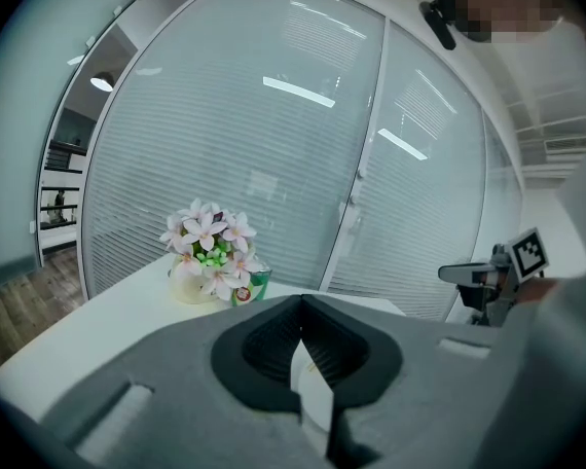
What's the camera's distance to the point at x=410, y=151? No need to be exact. Reply in plain English. Answer: Estimated at 49 cm.
I need to know which is nearer the camera, the point at x=203, y=93 or the point at x=418, y=237. Reply in plain English. Answer: The point at x=203, y=93 is closest.
So how far away from us is the point at x=331, y=91 in this picture? No need to be exact. Reply in plain English. Answer: 42 cm, roughly.
Compare the depth of the point at x=243, y=110 and the point at x=185, y=230. Which is farther? Reply in plain English. Answer: The point at x=243, y=110 sits farther back.
Report the depth value at the point at x=339, y=209. No need to be exact. Reply in plain English. Answer: Depth: 51 cm.
Estimate the real-world distance between the point at x=410, y=151 and the point at x=331, y=91. No need to be exact. Reply in plain English. Answer: 41 cm
